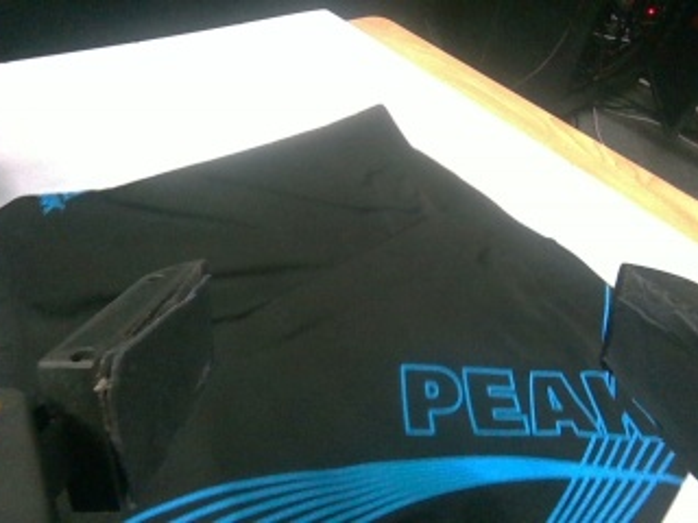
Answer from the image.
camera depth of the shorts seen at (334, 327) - 27.4 centimetres.
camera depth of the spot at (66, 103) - 42.7 centimetres.
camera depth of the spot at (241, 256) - 30.9 centimetres.
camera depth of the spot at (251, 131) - 41.9 centimetres.
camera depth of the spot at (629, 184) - 45.3 centimetres.
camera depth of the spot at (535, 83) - 151.6 centimetres.
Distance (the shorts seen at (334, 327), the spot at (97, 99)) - 33.3 centimetres.
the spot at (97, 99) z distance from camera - 43.7 centimetres.
